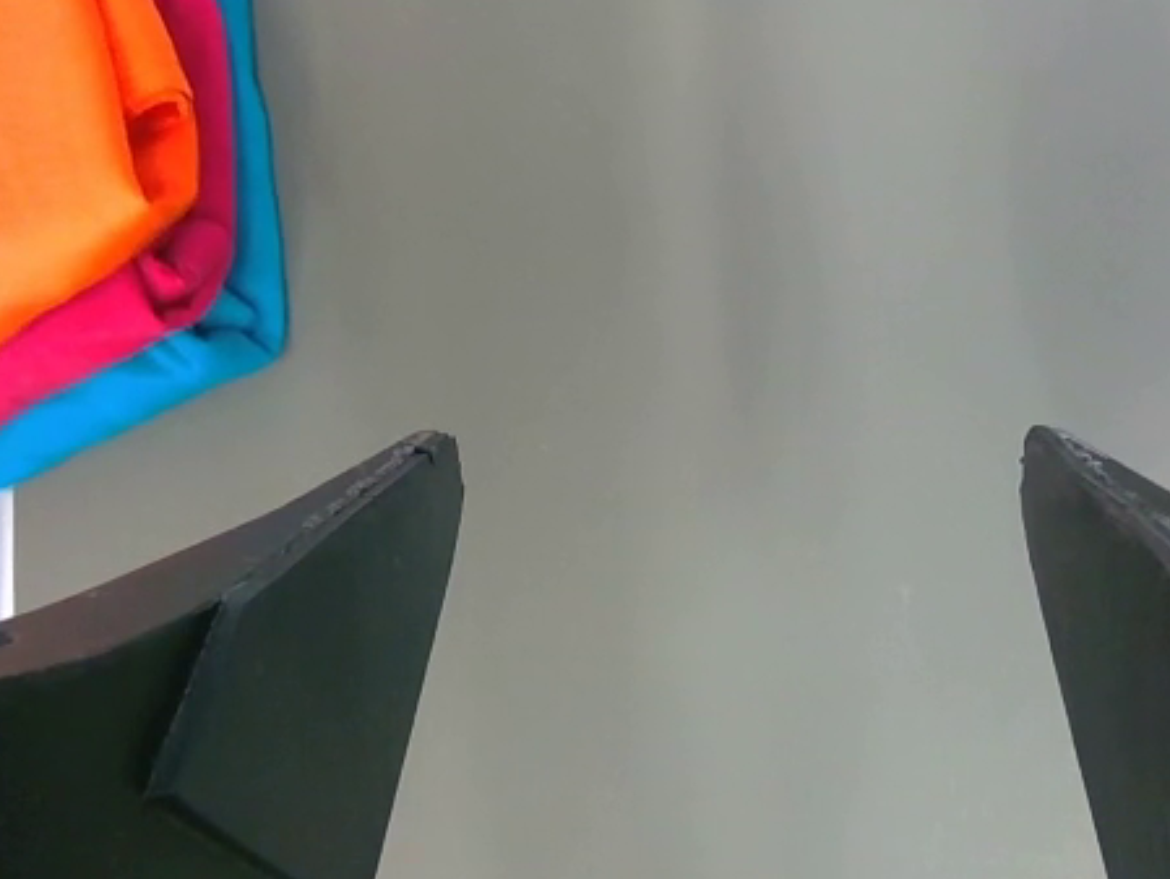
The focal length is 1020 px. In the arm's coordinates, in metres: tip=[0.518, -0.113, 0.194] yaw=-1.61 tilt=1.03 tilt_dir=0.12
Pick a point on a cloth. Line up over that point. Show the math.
Cloth: at (35, 92)
Going straight down, the gripper lands at: (886, 457)
Offset right in the picture ≈ -0.226 m
Offset up in the picture ≈ 0.104 m
Picture right, in the arm's axes = (cos(yaw), sin(yaw)) = (cos(-1.61), sin(-1.61)) = (-0.039, -0.999)
Picture up, in the arm's axes = (-sin(yaw), cos(yaw)) = (0.999, -0.039)
Move = offset right × picture right + offset up × picture up = -0.226 × (-0.039, -0.999) + 0.104 × (0.999, -0.039) = (0.113, 0.222) m
New position = tip + move = (0.518, -0.113) + (0.113, 0.222) = (0.631, 0.109) m
Length of the move = √(0.113² + 0.222²) = 0.249 m
Lined up to begin with (within 0.02 m)? 0.249 ≥ 0.02, so no
